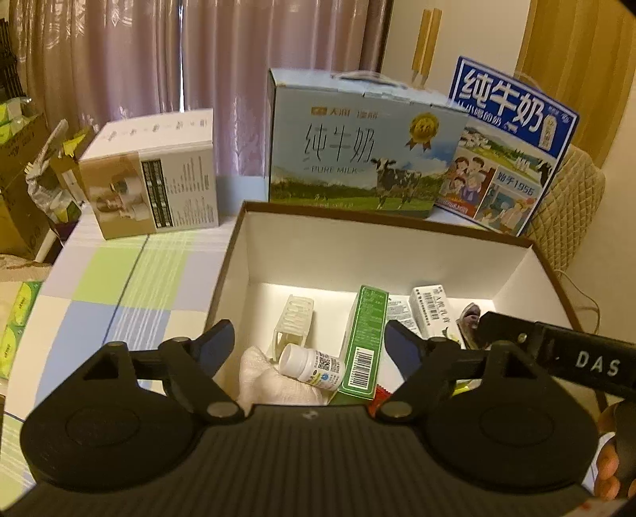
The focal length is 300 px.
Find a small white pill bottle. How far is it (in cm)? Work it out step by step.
Pixel: (321, 370)
Edges: (280, 355), (343, 378)
Span in pixels = √((343 - 280)² + (378 - 355)²) = 67 px
Actual span ≈ 5.1 cm
Distance from the camera = focal length × actual span / span in pixels = 300 × 5.1 / 67 = 22.8 cm
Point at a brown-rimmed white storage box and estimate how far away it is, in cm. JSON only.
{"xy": [318, 253], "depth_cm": 31.3}
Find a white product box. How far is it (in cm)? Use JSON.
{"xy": [149, 178], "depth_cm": 32.3}
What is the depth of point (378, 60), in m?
1.046
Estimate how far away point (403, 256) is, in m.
0.312
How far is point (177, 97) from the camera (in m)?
1.060
